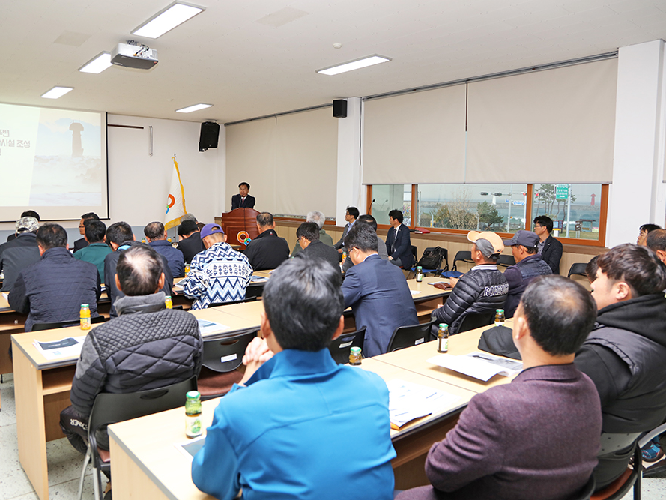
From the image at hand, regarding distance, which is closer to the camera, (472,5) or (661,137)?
(472,5)

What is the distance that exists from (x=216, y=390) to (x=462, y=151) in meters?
5.49

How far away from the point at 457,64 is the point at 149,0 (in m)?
3.70

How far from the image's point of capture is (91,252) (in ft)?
14.0

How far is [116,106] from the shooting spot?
9013mm

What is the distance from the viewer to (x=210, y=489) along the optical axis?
1240 mm

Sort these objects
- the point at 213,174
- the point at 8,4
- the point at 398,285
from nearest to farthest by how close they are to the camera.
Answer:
the point at 398,285
the point at 8,4
the point at 213,174

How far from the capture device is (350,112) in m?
8.28

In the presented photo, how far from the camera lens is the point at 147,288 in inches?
87.6

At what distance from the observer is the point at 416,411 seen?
5.86ft

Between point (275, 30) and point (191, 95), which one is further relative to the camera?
point (191, 95)

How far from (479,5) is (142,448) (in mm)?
4214

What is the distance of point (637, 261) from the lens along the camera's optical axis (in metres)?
2.00

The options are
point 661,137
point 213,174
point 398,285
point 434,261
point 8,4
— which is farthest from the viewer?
point 213,174

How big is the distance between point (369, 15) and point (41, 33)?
337 centimetres

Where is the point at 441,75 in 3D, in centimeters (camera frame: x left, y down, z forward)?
(-148, -238, 660)

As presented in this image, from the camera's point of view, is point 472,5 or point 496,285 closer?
point 496,285

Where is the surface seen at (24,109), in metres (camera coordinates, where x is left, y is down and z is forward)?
(5.78, -2.62, 8.78)

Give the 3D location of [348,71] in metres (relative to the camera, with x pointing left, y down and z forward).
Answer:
(-0.21, -2.38, 6.40)

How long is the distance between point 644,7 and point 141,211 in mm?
9511

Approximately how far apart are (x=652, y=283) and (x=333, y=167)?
7.22 metres

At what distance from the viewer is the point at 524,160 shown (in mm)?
6338

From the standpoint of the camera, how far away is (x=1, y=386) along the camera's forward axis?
410 centimetres
